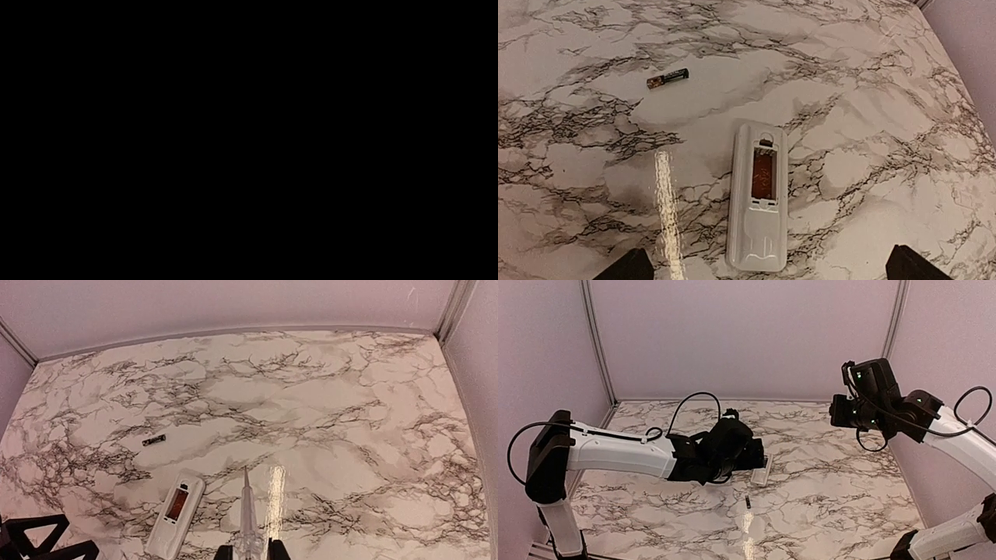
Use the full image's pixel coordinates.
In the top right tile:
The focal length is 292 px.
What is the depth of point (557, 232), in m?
0.18
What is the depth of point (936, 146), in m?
0.38
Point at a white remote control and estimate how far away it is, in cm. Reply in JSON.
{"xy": [758, 227], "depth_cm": 22.0}
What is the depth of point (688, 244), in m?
0.21
